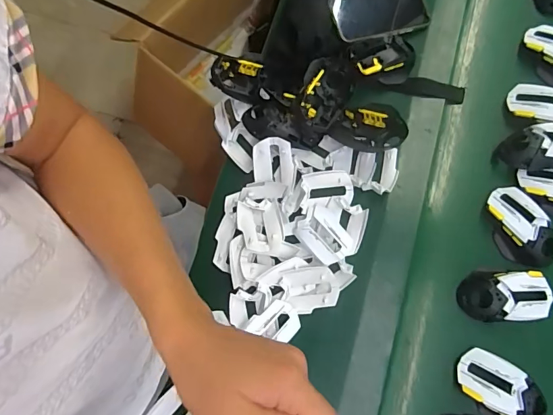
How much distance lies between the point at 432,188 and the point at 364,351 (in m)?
0.252

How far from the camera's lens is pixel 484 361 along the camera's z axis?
0.531 metres

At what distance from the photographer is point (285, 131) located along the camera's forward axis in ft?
1.983

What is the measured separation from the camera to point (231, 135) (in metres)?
0.641

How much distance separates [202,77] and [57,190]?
0.715m

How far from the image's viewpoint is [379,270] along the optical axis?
0.585 m

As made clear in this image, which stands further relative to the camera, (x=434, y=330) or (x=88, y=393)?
(x=434, y=330)

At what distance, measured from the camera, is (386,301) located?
1.890 feet

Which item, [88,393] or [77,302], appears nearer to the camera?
[77,302]

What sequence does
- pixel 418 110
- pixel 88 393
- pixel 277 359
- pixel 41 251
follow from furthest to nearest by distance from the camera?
pixel 418 110 > pixel 88 393 > pixel 41 251 > pixel 277 359

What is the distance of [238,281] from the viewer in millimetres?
581

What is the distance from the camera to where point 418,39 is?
661 mm

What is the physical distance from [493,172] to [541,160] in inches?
2.45

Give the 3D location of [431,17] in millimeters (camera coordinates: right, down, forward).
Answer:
(250, -305, 673)

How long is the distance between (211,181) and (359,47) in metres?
0.407

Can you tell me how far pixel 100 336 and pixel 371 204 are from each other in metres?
0.388

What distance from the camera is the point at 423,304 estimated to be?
0.573 meters

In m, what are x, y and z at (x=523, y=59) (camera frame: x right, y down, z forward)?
(0.387, -0.231, 0.649)

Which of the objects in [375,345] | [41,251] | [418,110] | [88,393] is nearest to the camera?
[41,251]

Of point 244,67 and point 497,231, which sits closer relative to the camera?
point 497,231

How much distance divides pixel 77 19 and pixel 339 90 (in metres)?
1.232

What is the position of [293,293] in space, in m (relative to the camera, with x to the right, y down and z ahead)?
(0.023, 0.116, 0.574)

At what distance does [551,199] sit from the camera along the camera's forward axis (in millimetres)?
578
